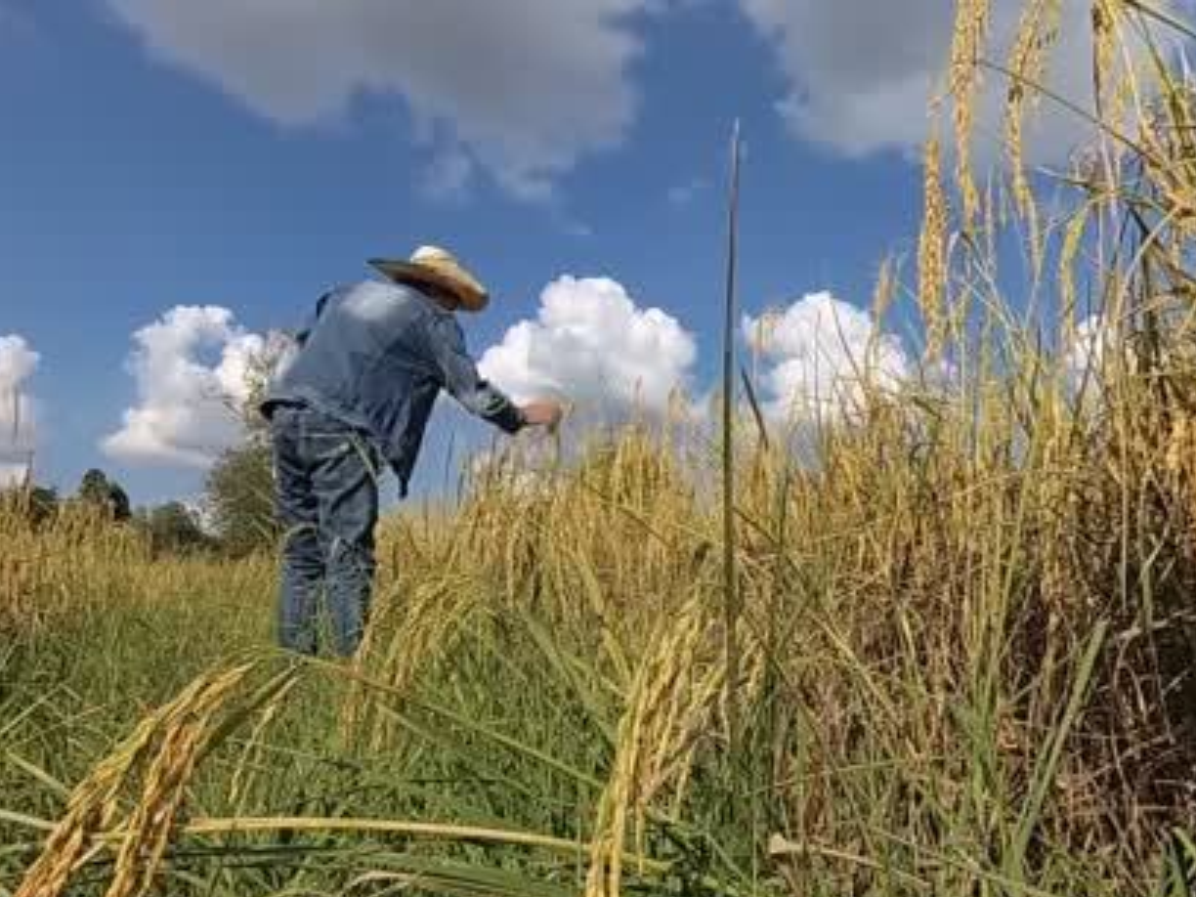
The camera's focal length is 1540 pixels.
Please report the distance between the lens and the blue jeans.
(A) 273 cm
(B) 487 cm
Answer: (B) 487 cm
